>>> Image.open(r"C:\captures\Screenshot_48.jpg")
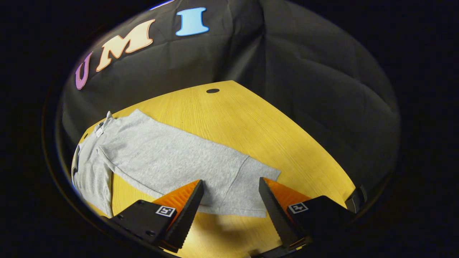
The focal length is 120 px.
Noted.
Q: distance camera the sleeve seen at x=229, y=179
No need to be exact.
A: 6 inches.
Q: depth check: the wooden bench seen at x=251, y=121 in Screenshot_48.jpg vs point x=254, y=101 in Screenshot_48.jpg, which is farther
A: Point x=254, y=101 in Screenshot_48.jpg.
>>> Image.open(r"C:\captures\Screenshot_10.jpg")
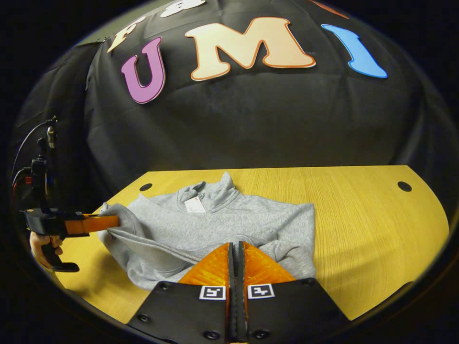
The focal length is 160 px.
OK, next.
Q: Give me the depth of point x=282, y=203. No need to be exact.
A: 12 inches.
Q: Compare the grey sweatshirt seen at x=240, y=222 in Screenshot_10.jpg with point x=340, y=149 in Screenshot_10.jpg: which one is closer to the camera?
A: The grey sweatshirt seen at x=240, y=222 in Screenshot_10.jpg.
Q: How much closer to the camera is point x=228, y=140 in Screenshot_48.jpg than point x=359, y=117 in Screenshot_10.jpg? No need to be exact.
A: 4 inches.
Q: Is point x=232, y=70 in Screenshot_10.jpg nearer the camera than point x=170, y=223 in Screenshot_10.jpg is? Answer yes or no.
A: No.
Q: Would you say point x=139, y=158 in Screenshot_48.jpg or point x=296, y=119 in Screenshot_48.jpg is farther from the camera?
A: Point x=296, y=119 in Screenshot_48.jpg.
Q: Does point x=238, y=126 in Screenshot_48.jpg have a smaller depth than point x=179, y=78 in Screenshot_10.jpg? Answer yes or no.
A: Yes.
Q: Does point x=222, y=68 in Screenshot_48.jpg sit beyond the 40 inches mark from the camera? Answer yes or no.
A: No.
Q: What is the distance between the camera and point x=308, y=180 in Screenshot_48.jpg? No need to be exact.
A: 5 inches.
